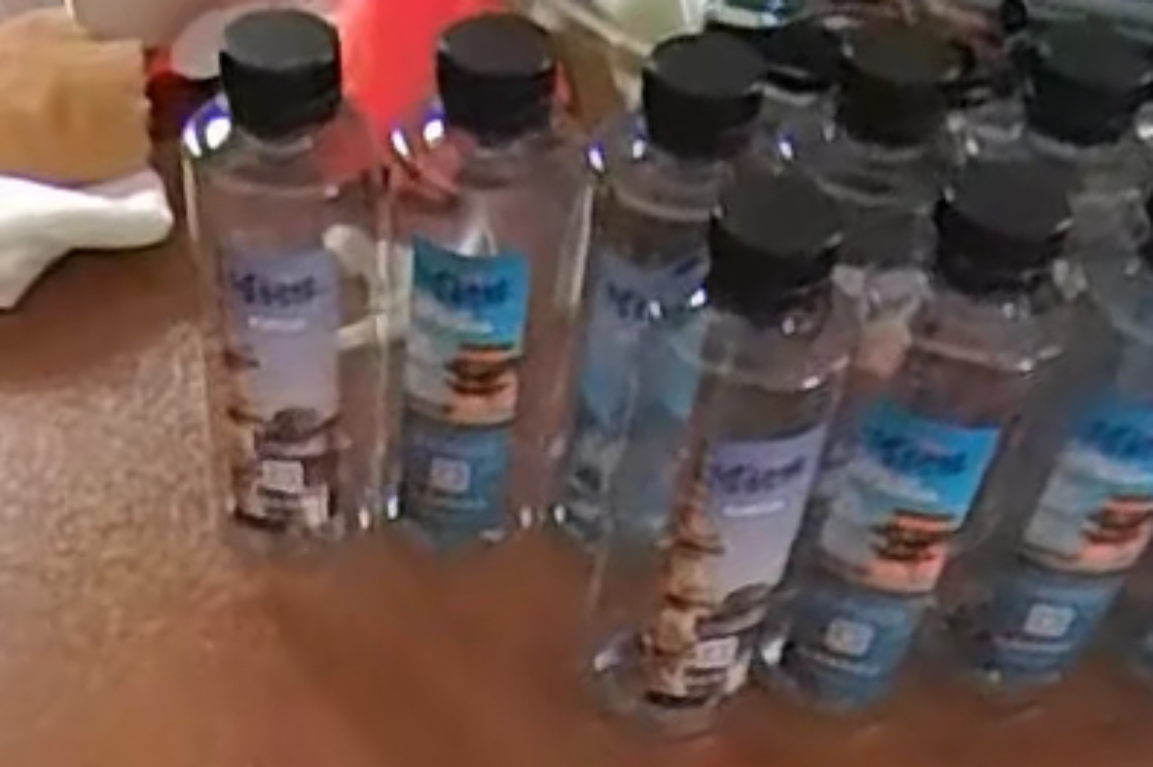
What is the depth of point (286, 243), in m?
0.489
